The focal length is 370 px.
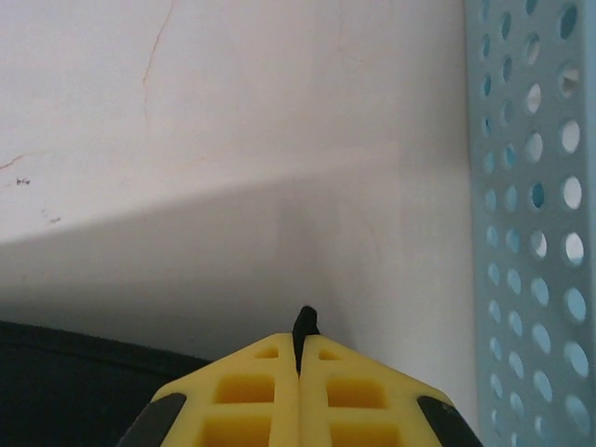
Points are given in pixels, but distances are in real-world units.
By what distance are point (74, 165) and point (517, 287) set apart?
0.194 metres

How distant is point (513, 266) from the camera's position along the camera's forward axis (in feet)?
0.427

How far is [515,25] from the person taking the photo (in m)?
0.121

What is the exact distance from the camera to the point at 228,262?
170 mm

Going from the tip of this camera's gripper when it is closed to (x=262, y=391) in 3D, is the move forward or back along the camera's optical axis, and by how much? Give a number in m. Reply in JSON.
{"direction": "back", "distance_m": 0.021}

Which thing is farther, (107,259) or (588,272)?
(107,259)

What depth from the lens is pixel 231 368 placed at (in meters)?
0.073

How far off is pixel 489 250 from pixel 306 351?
4.06 inches

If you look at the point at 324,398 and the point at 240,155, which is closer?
the point at 324,398

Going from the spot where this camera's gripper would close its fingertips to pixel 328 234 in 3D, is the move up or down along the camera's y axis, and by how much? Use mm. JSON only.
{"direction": "up", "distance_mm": 29}

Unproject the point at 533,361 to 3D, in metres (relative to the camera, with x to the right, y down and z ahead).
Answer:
(0.078, 0.046, 0.120)

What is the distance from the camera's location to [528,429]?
12.3cm

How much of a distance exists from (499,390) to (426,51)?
147 mm

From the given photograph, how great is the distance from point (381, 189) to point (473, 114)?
0.050 m

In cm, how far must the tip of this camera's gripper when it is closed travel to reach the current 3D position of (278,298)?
7.6

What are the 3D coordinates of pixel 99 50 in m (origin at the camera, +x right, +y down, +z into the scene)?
(-0.092, -0.081, 0.169)

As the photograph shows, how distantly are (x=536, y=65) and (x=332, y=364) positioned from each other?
108 millimetres

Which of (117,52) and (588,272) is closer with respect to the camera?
(588,272)

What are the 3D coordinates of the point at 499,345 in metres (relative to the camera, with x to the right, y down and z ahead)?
(0.079, 0.048, 0.142)

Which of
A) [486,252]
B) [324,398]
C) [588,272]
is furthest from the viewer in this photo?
[486,252]

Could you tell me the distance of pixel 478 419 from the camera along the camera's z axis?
0.162m

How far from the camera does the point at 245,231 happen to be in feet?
0.556

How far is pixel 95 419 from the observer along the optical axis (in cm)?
16.7

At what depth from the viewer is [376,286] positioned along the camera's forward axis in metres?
0.168

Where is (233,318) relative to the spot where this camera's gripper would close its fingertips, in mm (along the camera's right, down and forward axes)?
(-31, 10, 77)

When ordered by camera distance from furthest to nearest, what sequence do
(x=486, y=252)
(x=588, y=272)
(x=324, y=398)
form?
(x=486, y=252), (x=588, y=272), (x=324, y=398)

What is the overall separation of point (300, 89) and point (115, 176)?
0.312 feet
